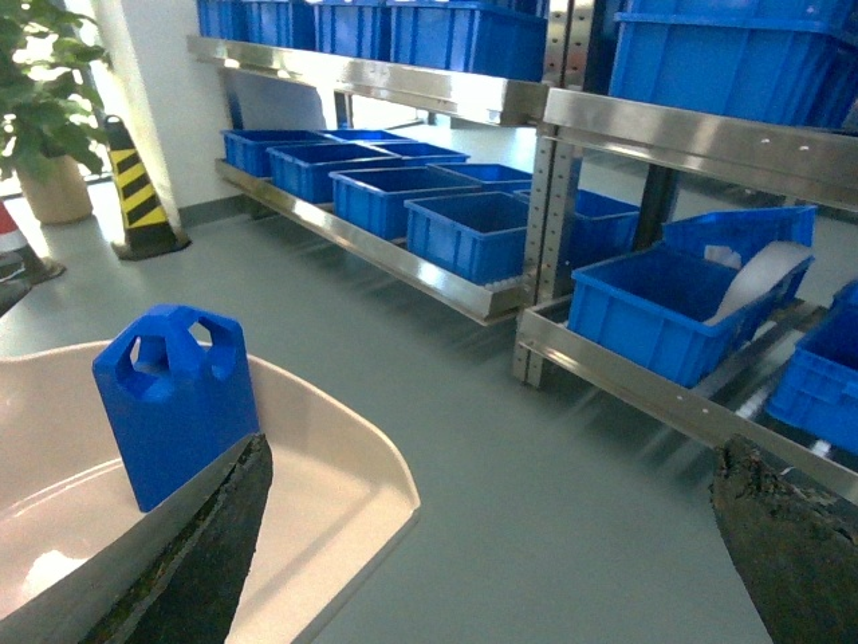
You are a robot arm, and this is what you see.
Straight-line distance, gripper fingertips to the tray at <322, 497>? [metres] Leave out the unit. -> 0.167
